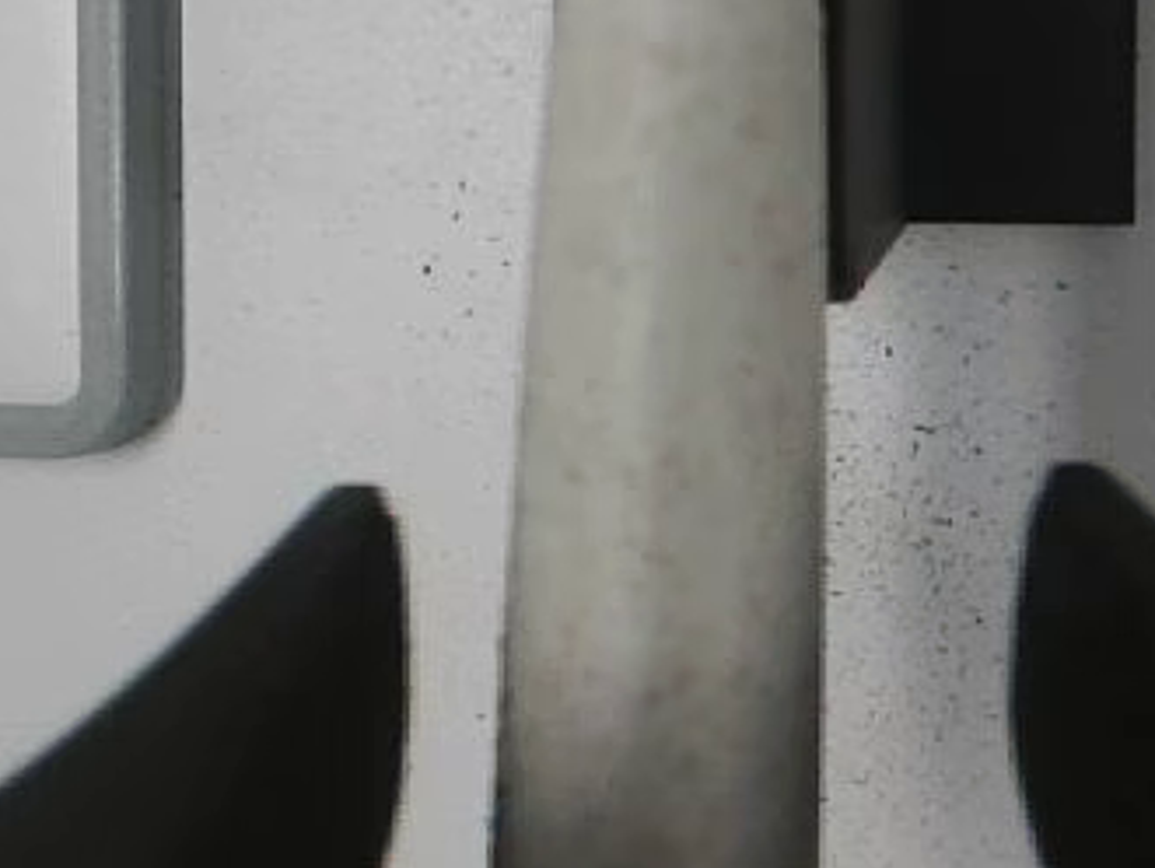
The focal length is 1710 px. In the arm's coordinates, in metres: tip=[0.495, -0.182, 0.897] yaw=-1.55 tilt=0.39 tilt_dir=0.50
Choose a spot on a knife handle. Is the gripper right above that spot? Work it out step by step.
Knife handle: pixel (659, 187)
Going straight down, the gripper lands at: (714, 617)
Gap right in the picture ≈ 0.002 m
Gap up in the picture ≈ 0.031 m
Picture right, in the arm's axes = (cos(yaw), sin(yaw)) = (cos(-1.55), sin(-1.55)) = (0.021, -1.000)
Picture up, in the arm's axes = (-sin(yaw), cos(yaw)) = (1.000, 0.021)
Move = gap right · picture right + gap up · picture up = 0.002 · (0.021, -1.000) + 0.031 · (1.000, 0.021) = (0.031, -0.001) m
Target = tip + move = (0.495, -0.182) + (0.031, -0.001) = (0.526, -0.183) m
Length of the move = √(0.031² + (-0.001)²) = 0.031 m
Lined up (within 0.02 m)? 0.031 ≥ 0.02, so no
